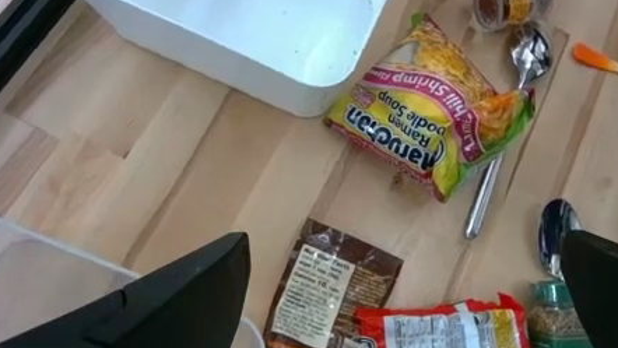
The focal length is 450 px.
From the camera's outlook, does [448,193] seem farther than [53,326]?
Yes

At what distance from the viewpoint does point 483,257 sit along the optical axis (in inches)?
13.07

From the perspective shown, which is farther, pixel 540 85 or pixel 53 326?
pixel 540 85

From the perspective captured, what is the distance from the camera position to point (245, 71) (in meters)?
0.300

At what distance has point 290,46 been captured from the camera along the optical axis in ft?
1.170

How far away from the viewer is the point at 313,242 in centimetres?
31.6

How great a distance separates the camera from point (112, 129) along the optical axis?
13.36 inches

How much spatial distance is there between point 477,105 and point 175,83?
21.9cm

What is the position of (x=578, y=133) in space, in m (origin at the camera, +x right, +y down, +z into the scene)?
(0.229, -0.035, 0.359)

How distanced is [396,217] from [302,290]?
8.7 cm

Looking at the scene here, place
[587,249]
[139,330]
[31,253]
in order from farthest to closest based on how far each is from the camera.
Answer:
1. [31,253]
2. [587,249]
3. [139,330]

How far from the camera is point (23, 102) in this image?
340 mm

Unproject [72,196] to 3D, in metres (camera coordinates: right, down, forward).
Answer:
(-0.159, 0.015, 0.328)

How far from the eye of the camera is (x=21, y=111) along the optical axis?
339mm

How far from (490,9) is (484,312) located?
24.2cm

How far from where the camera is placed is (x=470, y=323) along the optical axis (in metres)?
0.290

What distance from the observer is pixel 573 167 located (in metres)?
0.352

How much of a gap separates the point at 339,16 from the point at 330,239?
179mm

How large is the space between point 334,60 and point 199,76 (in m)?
0.103

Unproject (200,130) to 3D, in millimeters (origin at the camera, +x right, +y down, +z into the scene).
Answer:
(-77, -32, 342)

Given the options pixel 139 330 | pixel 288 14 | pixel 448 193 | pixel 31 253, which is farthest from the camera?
pixel 288 14

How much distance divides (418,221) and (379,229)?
0.102 ft

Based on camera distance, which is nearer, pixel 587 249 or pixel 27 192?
pixel 587 249
